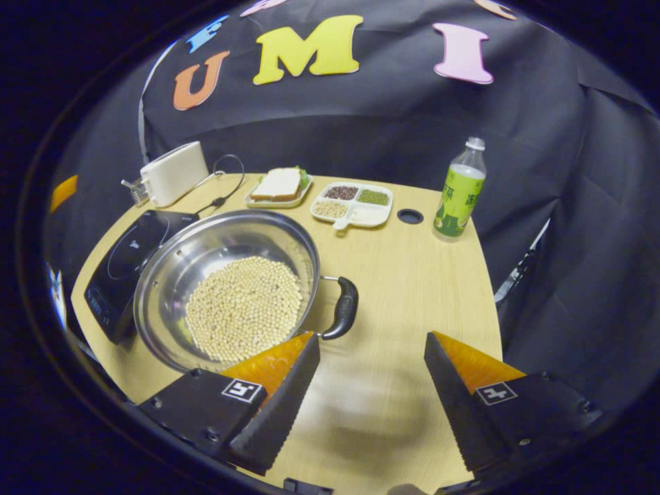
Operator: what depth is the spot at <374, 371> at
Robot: From where the picture was taken, the spot at <374, 371> is about 215 mm away.
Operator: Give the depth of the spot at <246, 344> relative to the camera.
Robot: The spot at <246, 344> sits 241 mm from the camera.
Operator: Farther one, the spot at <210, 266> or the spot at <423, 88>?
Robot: Ranking the spot at <210, 266> and the spot at <423, 88> by depth, the farther comes out as the spot at <423, 88>.
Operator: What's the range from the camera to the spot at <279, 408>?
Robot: The picture puts the spot at <279, 408> at a depth of 69 mm.
